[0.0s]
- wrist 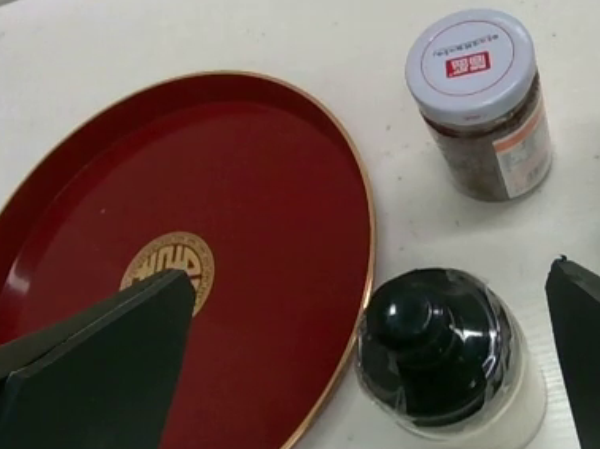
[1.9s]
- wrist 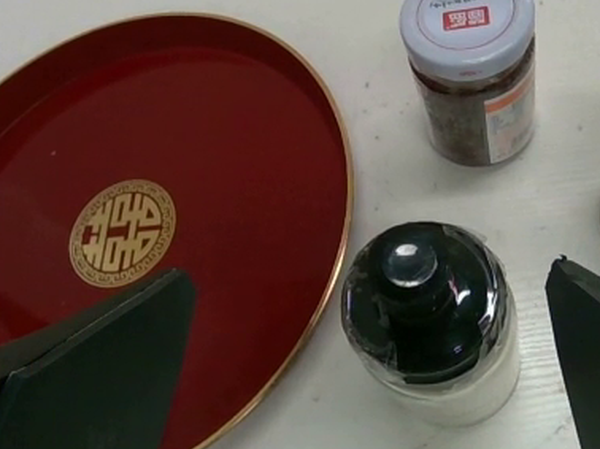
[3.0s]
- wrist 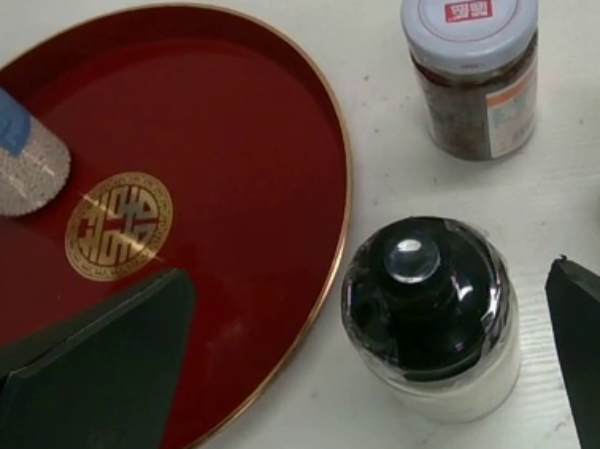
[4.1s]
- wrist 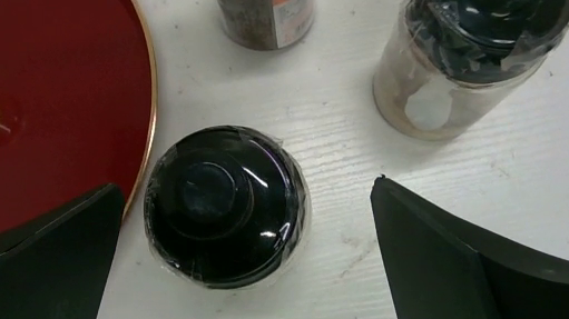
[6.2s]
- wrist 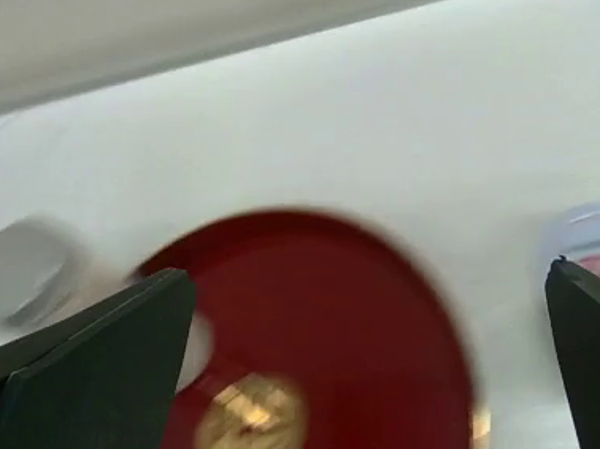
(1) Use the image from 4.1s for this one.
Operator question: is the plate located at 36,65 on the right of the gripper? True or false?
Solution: False.
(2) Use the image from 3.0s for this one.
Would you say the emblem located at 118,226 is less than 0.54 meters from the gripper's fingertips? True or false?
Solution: True.
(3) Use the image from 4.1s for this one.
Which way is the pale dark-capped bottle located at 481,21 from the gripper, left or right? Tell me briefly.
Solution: Right, that's it.
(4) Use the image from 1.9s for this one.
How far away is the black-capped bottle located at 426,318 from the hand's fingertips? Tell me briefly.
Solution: 0.051 meters in a straight line.
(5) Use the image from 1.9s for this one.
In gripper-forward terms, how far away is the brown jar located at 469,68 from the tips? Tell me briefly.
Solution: Approximately 0.139 meters.
